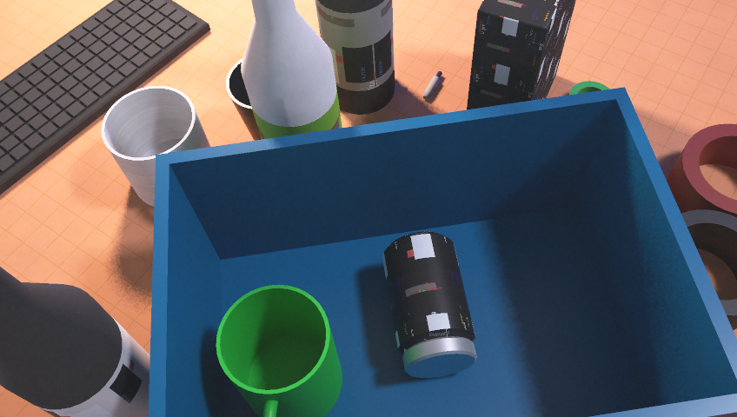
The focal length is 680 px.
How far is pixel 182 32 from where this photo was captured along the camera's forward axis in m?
0.824

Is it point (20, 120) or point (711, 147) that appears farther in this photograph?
point (20, 120)

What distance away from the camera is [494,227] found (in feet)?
2.228

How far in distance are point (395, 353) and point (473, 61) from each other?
27.0cm

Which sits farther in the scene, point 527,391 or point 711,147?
point 711,147

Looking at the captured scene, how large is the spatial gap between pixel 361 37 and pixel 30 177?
395 millimetres

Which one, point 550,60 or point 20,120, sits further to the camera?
point 20,120

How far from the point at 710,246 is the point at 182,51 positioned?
62.6 cm

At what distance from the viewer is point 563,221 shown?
678mm

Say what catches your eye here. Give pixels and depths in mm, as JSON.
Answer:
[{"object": "plug", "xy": [432, 85], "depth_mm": 771}, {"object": "jar", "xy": [428, 305], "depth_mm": 568}, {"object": "box", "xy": [517, 49], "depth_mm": 562}, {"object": "mug", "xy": [150, 133], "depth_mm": 735}]

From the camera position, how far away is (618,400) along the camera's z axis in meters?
0.585

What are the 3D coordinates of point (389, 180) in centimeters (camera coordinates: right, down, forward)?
(1.9, -2.5, 59.7)

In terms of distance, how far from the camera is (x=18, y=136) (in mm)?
753

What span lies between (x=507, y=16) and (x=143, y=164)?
1.172ft

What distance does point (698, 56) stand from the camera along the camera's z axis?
78.4cm

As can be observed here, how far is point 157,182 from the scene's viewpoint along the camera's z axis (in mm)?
525

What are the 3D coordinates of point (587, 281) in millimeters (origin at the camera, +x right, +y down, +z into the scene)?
(208, 69, 644)

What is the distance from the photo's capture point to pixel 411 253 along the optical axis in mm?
595
